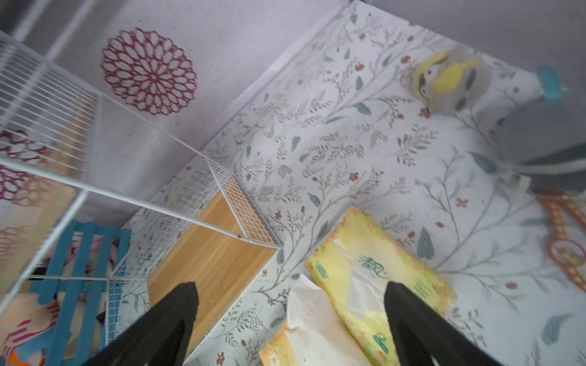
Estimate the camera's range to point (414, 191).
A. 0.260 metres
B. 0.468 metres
A

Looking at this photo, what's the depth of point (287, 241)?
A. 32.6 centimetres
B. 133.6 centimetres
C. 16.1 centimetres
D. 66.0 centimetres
A

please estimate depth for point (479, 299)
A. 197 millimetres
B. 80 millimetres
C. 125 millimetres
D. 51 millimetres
A

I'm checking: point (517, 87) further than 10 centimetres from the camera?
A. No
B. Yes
B

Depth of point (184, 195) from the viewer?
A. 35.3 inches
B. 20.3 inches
B

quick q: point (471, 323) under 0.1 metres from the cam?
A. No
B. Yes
A

